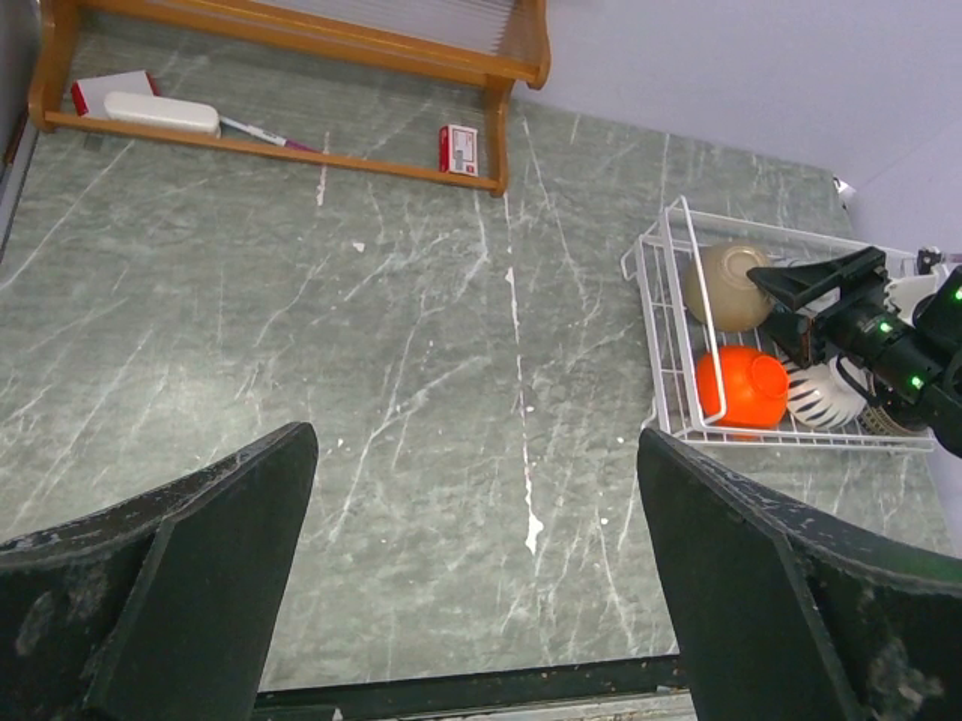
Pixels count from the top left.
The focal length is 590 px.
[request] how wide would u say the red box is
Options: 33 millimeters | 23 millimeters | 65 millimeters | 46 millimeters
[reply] 46 millimeters
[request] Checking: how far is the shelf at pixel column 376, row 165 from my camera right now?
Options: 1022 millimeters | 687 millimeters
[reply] 687 millimeters
